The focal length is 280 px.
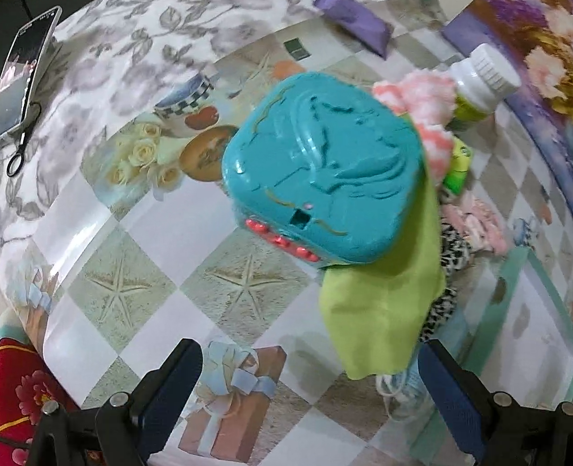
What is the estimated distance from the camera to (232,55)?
19.9cm

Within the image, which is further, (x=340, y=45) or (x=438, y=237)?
(x=340, y=45)

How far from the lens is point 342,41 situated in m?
0.241

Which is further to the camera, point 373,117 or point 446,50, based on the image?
point 446,50

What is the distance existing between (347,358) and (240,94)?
214 mm

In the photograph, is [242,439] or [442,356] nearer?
[442,356]

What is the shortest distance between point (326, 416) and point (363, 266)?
0.115m

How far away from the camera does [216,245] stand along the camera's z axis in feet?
0.587

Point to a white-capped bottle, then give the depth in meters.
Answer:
(484, 79), 0.159 meters

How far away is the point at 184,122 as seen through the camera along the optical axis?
0.616 ft

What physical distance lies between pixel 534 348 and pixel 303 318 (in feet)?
0.985

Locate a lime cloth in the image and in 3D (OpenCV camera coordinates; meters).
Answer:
[381,307], at (0.058, 0.045, 0.155)

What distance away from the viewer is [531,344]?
207 mm

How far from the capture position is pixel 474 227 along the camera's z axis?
193mm

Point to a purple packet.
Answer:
(350,17)

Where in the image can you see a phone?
[19, 75]

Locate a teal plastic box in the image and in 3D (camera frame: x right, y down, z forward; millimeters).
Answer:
(328, 173), at (16, -23, 105)

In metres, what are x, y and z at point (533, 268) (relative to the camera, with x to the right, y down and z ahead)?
(0.269, 0.029, 0.207)

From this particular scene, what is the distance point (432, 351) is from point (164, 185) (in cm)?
18.4

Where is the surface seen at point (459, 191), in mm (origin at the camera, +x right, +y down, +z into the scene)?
(154, -42, 210)

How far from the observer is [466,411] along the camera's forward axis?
0.182 feet

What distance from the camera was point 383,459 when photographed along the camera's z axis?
0.159 m
